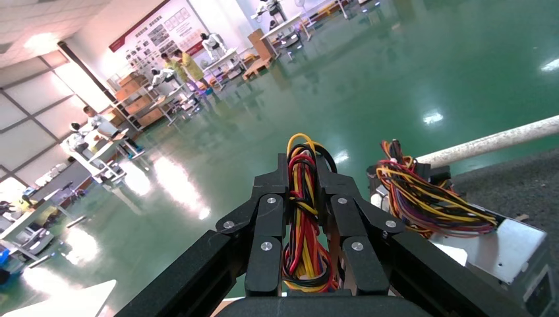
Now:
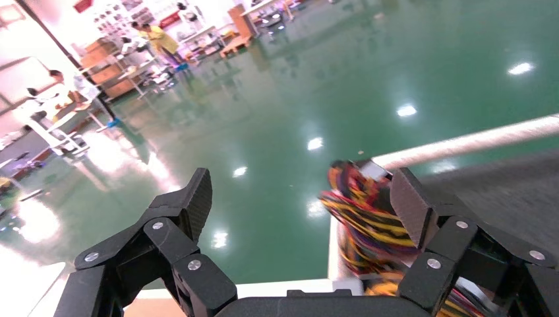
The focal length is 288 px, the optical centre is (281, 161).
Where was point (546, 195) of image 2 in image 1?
out of view
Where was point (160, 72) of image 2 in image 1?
[187, 99]
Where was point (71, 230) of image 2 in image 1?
[113, 253]
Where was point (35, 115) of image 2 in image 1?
[78, 147]
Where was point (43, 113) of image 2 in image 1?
[85, 144]
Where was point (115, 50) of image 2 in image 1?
[146, 82]
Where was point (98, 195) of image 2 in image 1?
[135, 219]
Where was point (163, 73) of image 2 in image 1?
[189, 100]
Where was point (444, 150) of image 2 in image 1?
[474, 148]
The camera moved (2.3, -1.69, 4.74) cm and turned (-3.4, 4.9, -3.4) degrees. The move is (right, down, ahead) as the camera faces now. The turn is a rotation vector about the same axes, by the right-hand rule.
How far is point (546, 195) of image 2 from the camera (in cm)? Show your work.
Same point in image 1: out of view, so can't triangulate
Depth ≈ 42.1 cm
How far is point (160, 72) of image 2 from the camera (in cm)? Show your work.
Same point in image 1: (187, 99)
Lens distortion: small
With the camera's turn undone = (187, 99) rotated by (3.4, -4.9, 3.4) degrees = (162, 72)
Parallax in x = 162 − 160 = 2 px, too small to triangulate
Depth ≈ 800.0 cm
